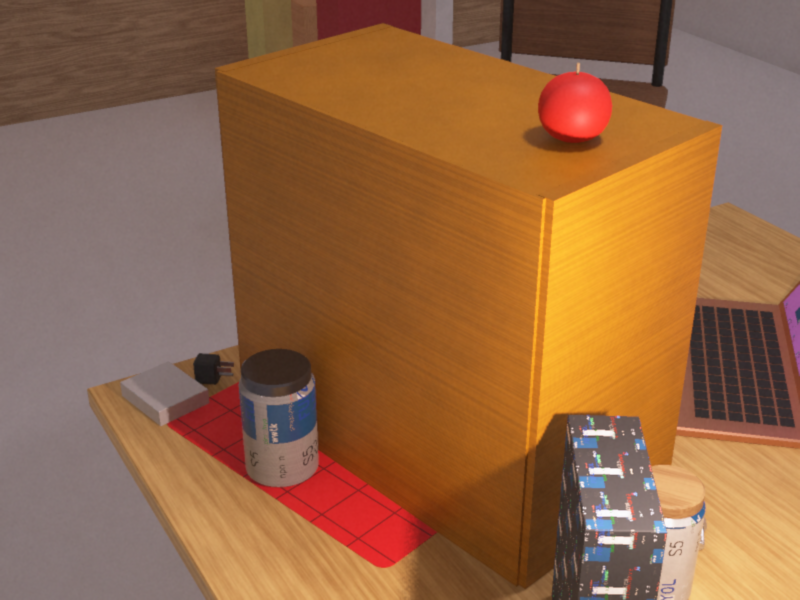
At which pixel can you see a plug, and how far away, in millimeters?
(210, 368), 1354 millimeters

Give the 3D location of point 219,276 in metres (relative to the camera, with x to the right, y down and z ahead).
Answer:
(-0.463, -0.060, 2.873)

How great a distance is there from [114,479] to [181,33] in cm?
222.8

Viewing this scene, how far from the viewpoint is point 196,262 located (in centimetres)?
294.0

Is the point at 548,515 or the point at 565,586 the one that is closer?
the point at 565,586

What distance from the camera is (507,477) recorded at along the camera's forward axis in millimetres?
1023

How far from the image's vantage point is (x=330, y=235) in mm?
1095

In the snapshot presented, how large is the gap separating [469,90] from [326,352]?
308 mm

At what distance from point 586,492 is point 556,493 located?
17.5 cm

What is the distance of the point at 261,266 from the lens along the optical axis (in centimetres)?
120.9

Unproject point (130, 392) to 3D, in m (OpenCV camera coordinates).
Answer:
(-0.319, 0.109, 1.326)

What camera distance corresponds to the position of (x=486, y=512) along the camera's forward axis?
3.494 ft

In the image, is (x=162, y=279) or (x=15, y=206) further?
(x=15, y=206)

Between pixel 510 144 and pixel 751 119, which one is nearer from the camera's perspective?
pixel 510 144

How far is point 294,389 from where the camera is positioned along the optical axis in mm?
1142

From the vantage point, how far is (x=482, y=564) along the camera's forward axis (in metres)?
1.099

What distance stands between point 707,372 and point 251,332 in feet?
1.827

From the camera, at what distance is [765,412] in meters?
1.298
